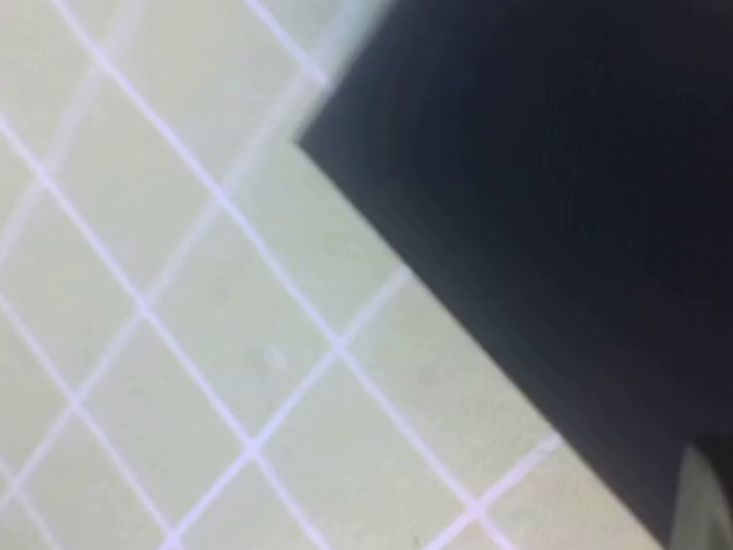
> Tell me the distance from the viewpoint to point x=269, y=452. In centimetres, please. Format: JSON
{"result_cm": 27.2}
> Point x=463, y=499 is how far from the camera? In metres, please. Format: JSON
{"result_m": 0.240}
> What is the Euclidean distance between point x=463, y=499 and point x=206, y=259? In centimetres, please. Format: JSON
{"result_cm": 9.4}
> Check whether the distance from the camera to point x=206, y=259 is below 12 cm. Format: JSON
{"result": false}
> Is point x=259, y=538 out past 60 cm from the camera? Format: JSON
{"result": false}
